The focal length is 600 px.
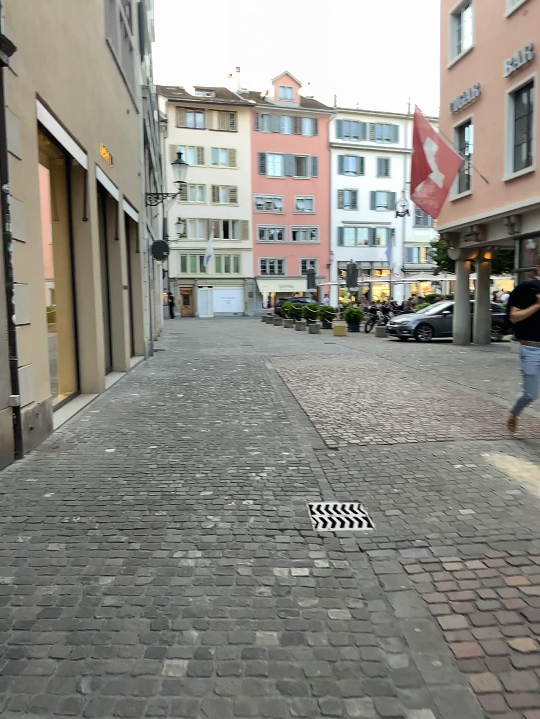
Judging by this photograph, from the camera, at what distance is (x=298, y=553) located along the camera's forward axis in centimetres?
323

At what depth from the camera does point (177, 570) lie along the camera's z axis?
2.97m

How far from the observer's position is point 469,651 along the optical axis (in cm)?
230

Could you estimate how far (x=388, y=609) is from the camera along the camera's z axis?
8.66 feet

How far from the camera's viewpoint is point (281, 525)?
3.62 meters

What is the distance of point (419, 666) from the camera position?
2.23m

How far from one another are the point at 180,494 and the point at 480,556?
1.98 metres

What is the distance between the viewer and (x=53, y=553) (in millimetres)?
3145

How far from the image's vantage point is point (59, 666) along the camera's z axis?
2.19 metres

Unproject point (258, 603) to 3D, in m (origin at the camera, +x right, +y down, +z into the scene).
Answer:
(-0.05, 1.12, 2.66)

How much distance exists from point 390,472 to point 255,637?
2.50 meters

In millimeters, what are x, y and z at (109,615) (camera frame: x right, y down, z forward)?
(-672, 1114, 2531)

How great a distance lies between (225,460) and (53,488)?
137 centimetres

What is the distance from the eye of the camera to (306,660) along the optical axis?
88.8 inches

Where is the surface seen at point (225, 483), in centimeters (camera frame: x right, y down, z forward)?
(-32, 97, 439)
